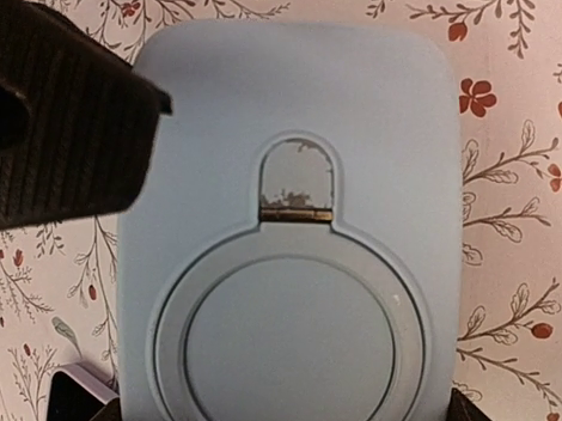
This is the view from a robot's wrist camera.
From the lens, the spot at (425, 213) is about 8.0 centimetres away.
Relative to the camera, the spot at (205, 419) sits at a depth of 7.3 centimetres.
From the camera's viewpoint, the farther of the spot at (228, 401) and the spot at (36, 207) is the spot at (228, 401).
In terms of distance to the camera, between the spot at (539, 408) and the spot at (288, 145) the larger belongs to the spot at (539, 408).
